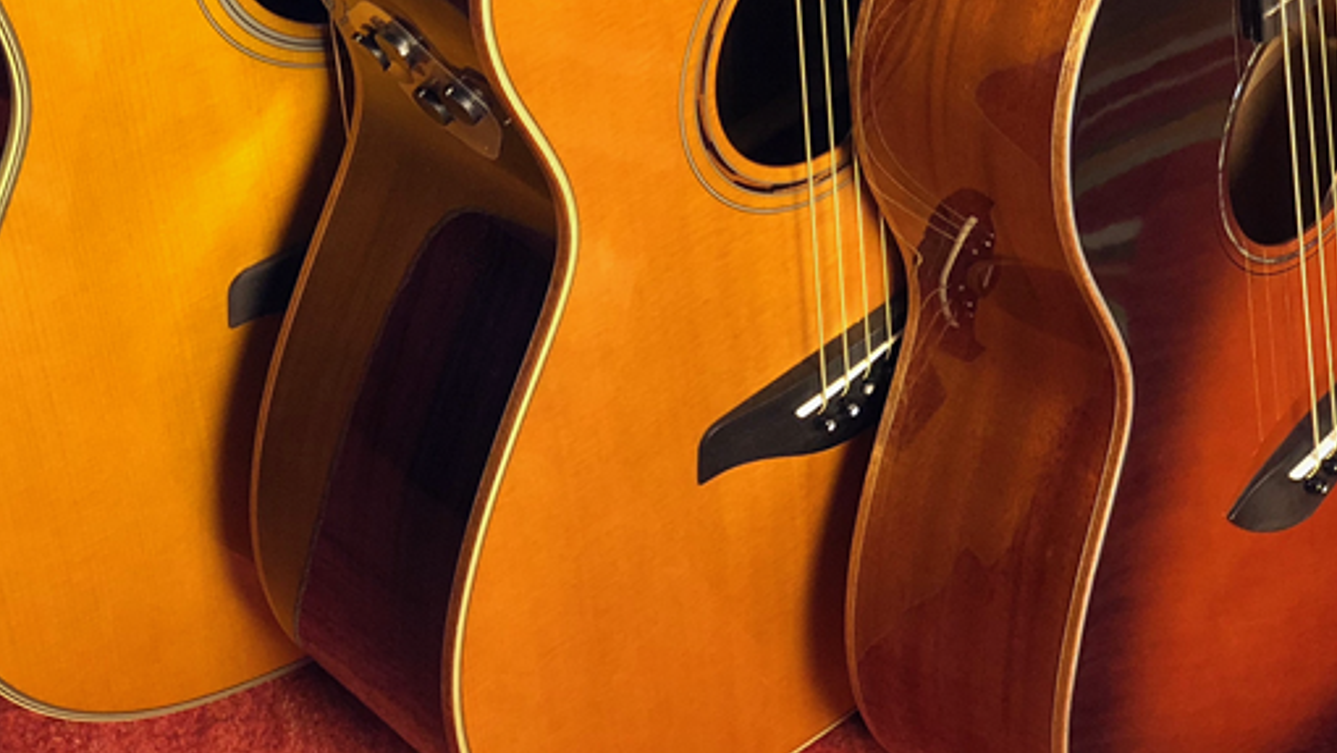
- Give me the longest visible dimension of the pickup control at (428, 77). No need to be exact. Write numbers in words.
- eight centimetres
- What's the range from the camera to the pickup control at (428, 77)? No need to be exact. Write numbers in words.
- one hundred forty-one centimetres
